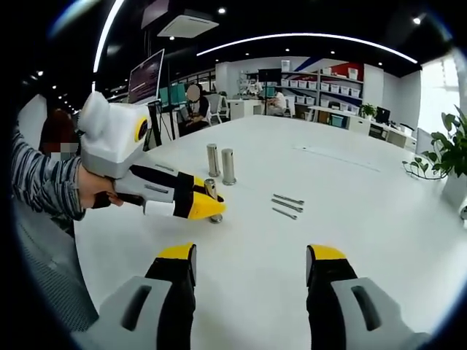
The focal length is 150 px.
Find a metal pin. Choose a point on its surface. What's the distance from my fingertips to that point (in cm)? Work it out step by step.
Where the fingertips would meet: at (247, 248), depth ≈ 12.5 cm
Metal pin: at (214, 171), depth ≈ 30.8 cm
Forward = object depth - fingertip depth = 30.8 - 12.5 = 18.3 cm
Right of the fingertips ≈ -6.1 cm
Down from the fingertips ≈ -7.5 cm
Straight-line distance = √(forward² + right² + down²) = √(18.3² + (-6.1)² + (-7.5)²) = 20.7 cm
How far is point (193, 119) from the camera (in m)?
2.115
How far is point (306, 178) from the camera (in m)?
0.300
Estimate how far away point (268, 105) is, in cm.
374.9
